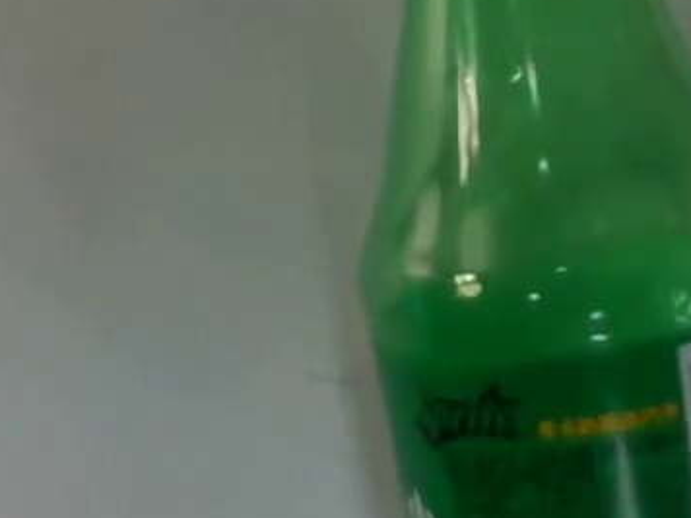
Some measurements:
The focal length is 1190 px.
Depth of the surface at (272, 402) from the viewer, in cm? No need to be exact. Roughly 21 cm
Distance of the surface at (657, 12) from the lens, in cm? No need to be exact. Roughly 20 cm
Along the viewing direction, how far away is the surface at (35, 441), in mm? Roughly 208 mm
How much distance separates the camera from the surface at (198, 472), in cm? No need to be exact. Roughly 21 cm
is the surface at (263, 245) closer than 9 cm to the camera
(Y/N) N
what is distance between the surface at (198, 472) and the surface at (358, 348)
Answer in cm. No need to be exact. Roughly 4 cm
